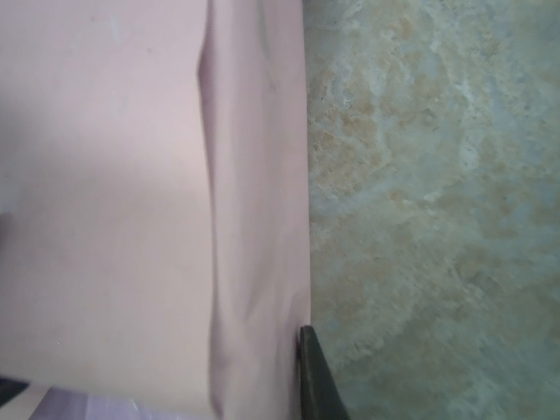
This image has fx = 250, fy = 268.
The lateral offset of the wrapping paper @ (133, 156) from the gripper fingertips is 4 cm left.
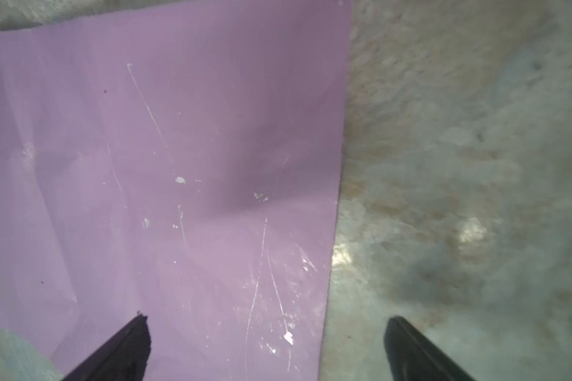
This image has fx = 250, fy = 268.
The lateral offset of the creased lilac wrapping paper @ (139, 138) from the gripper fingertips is 7 cm left.
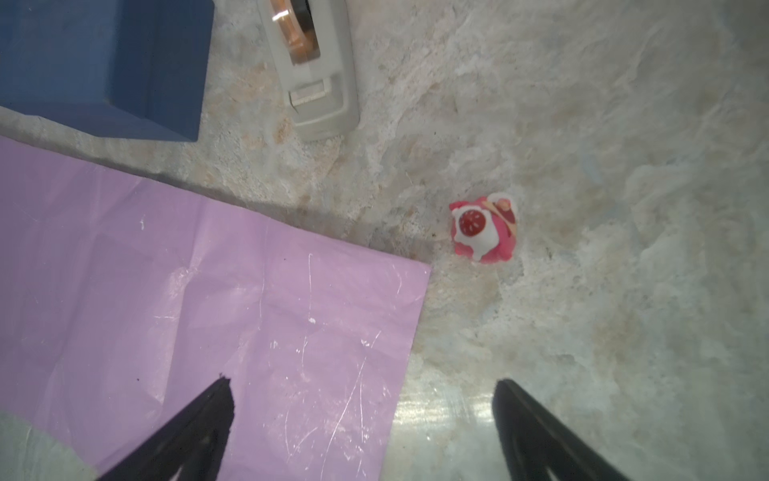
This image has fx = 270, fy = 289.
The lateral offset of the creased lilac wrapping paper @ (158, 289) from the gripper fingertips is 20 cm left.
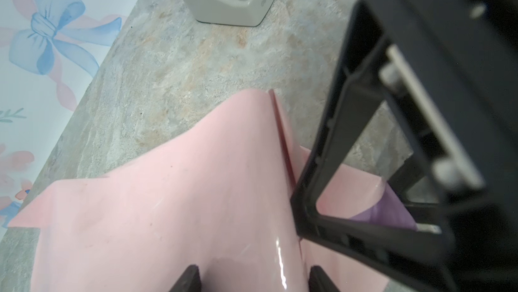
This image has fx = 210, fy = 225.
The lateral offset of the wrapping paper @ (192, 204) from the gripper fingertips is 4 cm left.
